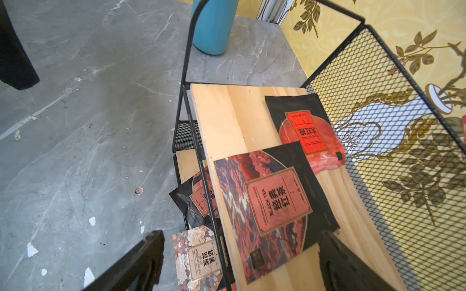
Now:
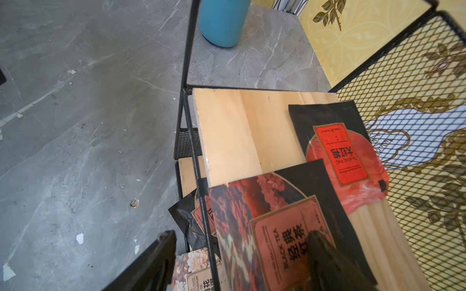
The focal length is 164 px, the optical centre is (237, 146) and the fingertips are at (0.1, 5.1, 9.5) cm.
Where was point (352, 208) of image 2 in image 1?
[315, 171]
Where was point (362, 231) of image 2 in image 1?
[325, 190]
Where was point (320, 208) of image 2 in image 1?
[297, 175]
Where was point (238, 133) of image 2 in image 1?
[226, 117]
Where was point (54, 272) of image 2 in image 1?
[71, 249]
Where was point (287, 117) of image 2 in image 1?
[264, 106]
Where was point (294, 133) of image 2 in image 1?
[270, 118]
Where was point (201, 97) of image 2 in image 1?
[197, 90]
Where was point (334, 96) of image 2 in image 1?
[303, 90]
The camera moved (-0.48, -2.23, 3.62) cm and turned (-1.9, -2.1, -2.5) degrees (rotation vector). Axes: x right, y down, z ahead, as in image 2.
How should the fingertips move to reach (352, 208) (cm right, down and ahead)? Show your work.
Same point in image 1: (315, 171)
Lens distortion: small
Without the rotation = (315, 171) rotated by (1.9, 2.1, 2.5) degrees = (321, 169)
Disparity in y = 169 - 208 = -39 px
Pixels from centre = 169 - 146 = 23 px
Depth = (focal length × move down - pixels from centre × move ahead) / disparity = (164 × (-2.23) - 23 × 3.62) / (-39) = (-365.72 - 83.26) / (-39) = -448.98 / (-39) = 11.5 cm
Right of the camera ≈ 8.1 cm
Down from the camera ≈ 4.1 cm
Offset = (right, down, depth) - fingertips = (8.1, 4.1, 11.5) - (0.1, 5.1, 9.5) = (8.0, -1.0, 2.0) cm
Is that point where the fingertips would close? no
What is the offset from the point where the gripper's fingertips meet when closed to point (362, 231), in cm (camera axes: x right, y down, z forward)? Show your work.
Same point in image 1: (325, 190)
Lens distortion: small
Without the rotation = (325, 190) rotated by (1.9, 2.1, 2.5) degrees = (330, 189)
Disparity in y = 189 - 231 = -42 px
Pixels from centre = 189 - 146 = 43 px
Depth = (focal length × move down - pixels from centre × move ahead) / disparity = (164 × (-2.23) - 43 × 3.62) / (-42) = (-365.72 - 155.66) / (-42) = -521.38 / (-42) = 12.4 cm
Right of the camera ≈ 9.4 cm
Down from the camera ≈ 6.0 cm
Offset = (right, down, depth) - fingertips = (9.4, 6.0, 12.4) - (0.1, 5.1, 9.5) = (9.3, 0.9, 2.9) cm
Is that point where the fingertips would close? no
